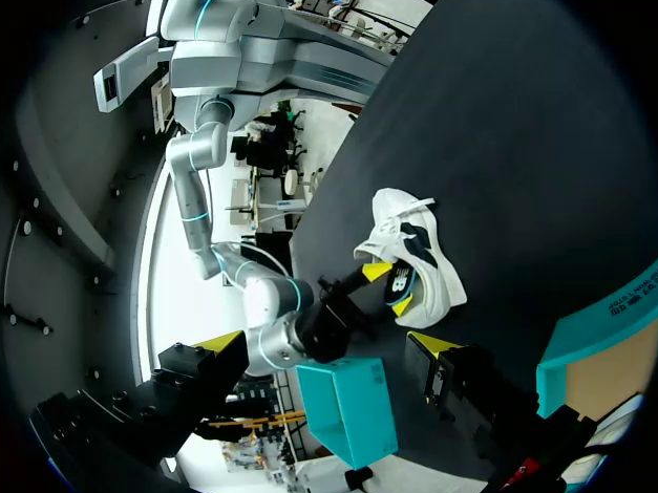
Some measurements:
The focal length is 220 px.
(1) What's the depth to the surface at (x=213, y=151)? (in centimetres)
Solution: about 51.8 centimetres
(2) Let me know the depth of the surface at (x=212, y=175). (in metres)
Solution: about 3.833 metres
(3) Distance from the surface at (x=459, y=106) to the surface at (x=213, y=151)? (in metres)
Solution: about 0.600 metres
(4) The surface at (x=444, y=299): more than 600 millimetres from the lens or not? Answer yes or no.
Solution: no
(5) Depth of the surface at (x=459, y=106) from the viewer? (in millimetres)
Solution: about 289 millimetres
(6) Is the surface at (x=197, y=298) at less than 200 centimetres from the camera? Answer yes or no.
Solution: no
